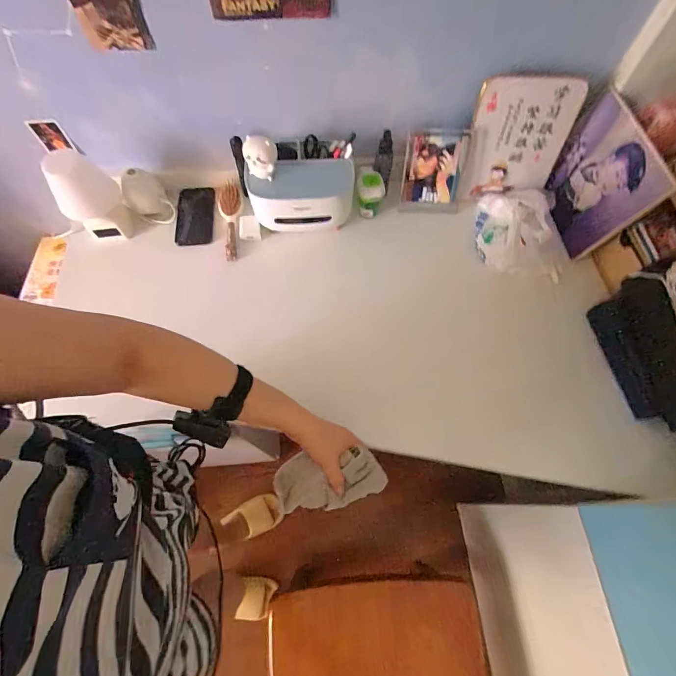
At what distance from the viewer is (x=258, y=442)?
941mm

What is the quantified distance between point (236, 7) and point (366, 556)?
1362 millimetres

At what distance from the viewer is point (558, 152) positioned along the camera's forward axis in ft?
2.45

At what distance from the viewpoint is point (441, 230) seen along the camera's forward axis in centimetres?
81.0

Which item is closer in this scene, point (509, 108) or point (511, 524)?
point (509, 108)

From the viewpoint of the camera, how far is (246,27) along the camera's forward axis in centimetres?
60.2

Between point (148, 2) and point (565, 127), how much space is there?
2.477 feet

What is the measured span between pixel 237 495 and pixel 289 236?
2.922 ft

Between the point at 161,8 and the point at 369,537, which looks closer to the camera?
the point at 161,8

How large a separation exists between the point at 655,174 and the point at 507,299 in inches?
12.20

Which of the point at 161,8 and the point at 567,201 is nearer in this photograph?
the point at 161,8

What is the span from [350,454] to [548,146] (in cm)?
70.2

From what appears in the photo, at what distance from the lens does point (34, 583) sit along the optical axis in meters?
0.23

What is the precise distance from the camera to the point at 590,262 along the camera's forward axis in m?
0.72

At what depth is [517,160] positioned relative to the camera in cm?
76.0

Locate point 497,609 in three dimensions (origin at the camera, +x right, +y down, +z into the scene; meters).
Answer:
(0.455, 0.774, 1.071)

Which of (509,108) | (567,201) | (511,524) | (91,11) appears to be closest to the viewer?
(91,11)

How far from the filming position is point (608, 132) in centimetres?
69.6

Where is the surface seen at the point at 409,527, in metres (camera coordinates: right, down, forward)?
(0.228, 0.603, 1.194)

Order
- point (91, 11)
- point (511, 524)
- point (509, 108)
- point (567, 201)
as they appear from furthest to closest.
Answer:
point (511, 524), point (567, 201), point (509, 108), point (91, 11)

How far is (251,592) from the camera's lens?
3.774 ft

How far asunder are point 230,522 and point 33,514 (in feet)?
3.64

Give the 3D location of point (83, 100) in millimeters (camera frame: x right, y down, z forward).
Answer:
(-482, -450, 712)
